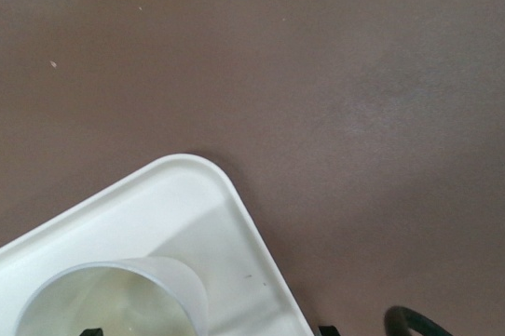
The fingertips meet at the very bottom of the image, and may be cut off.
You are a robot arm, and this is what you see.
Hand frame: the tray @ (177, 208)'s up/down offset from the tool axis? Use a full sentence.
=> In the wrist view, the vertical jog that puts the tool tip in line with the tray is 4.9 centimeters up.
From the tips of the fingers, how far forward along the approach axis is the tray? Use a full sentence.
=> The forward offset of the tray from the gripper's fingertips along the gripper's pointing direction is 5.8 centimeters.
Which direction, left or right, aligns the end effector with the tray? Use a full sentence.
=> Aligning the TCP with the tray requires a shift to the left.
